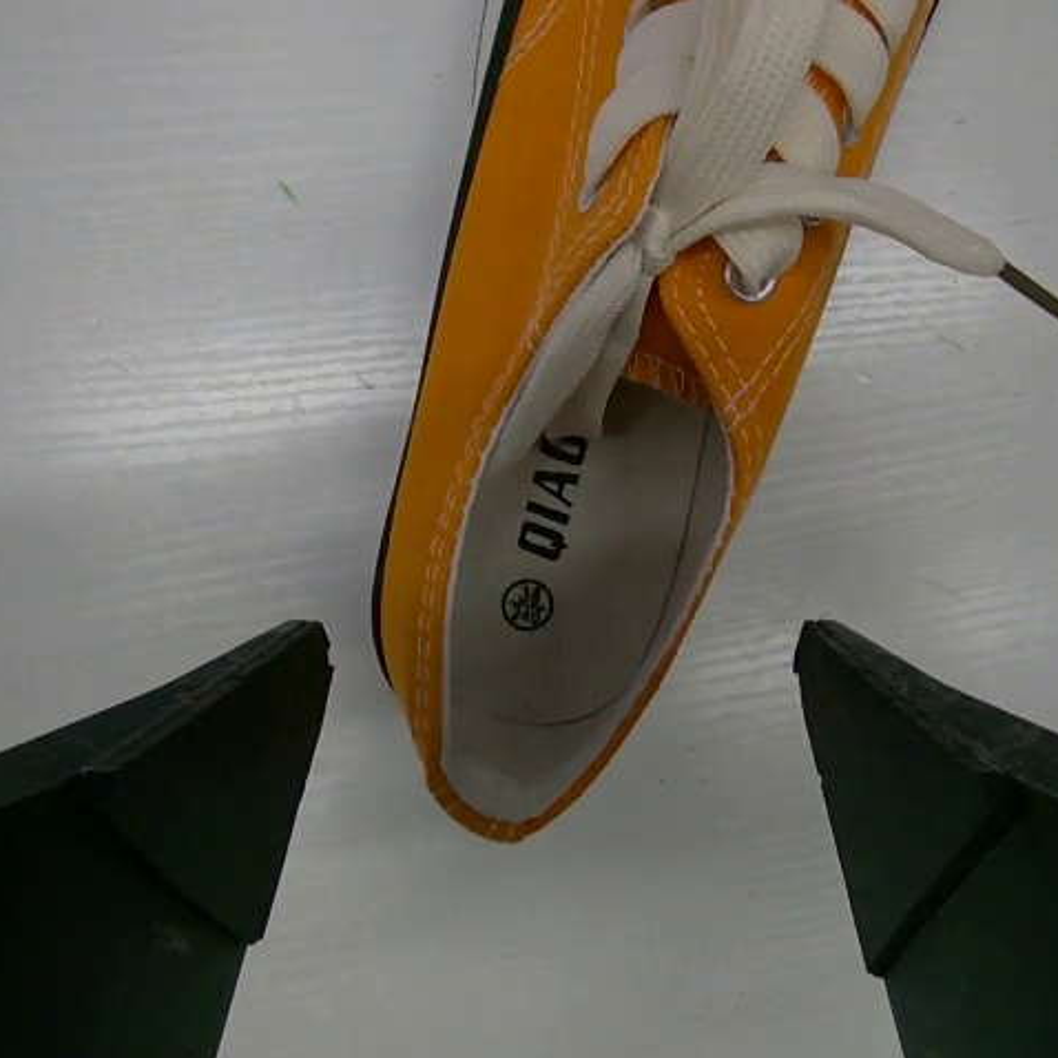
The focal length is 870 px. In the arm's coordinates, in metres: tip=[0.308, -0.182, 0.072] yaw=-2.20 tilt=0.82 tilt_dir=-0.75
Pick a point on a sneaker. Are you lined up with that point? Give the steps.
Sneaker: at (665, 189)
Going straight down, the gripper lands at: (545, 605)
Error right in the image ~ 0.014 m
Error up in the image ~ 0.069 m
Image right, in the arm's axes = (cos(yaw), sin(yaw)) = (cos(-2.20), sin(-2.20)) = (-0.589, -0.808)
Image up, in the arm's axes = (-sin(yaw), cos(yaw)) = (0.808, -0.589)
Move = error right * image right + error up * image up = 0.014 * (-0.589, -0.808) + 0.069 * (0.808, -0.589) = (0.048, -0.052) m
Target = tip + move = (0.308, -0.182) + (0.048, -0.052) = (0.356, -0.234) m
Length of the move = sqrt(0.048**2 + (-0.052)**2) = 0.071 m
Lined up (within 0.02 m)? 0.071 >= 0.02, so no
